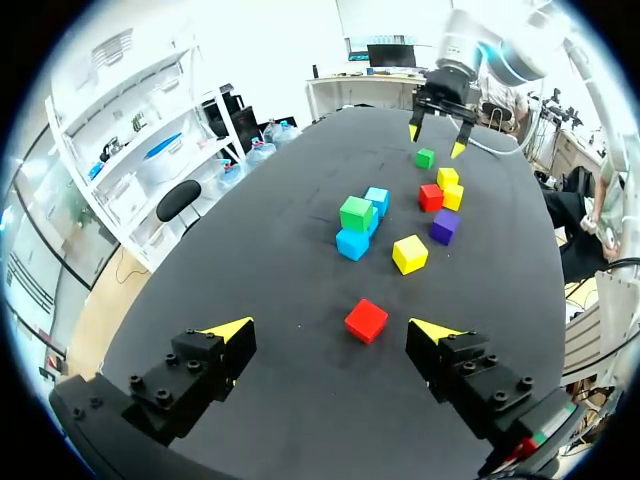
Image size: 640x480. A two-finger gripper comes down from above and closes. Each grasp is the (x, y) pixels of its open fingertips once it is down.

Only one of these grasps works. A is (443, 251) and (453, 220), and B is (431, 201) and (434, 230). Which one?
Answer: A

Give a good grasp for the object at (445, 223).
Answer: [[427, 223], [459, 240]]

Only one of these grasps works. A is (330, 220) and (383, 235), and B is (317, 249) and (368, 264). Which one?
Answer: A

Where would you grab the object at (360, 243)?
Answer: [[336, 224], [374, 235]]

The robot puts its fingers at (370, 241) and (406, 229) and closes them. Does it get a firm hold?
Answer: No

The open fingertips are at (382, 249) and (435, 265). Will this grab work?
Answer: Yes

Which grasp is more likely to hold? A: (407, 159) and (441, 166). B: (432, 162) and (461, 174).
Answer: A

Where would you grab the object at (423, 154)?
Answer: [[410, 157], [440, 168]]

